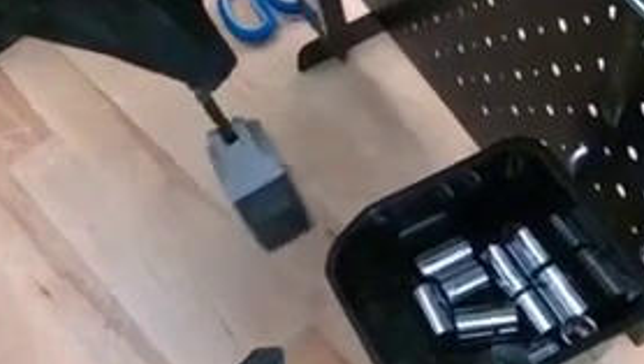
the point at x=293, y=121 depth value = 513 millimeters
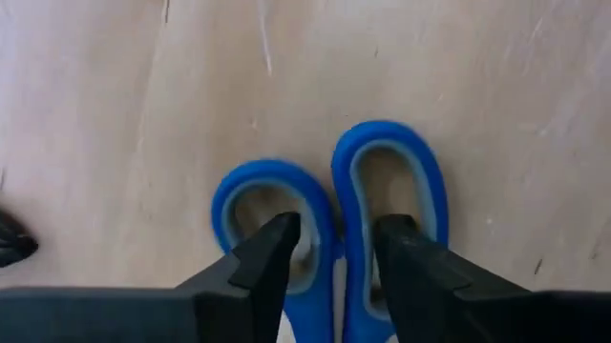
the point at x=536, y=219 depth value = 97 millimeters
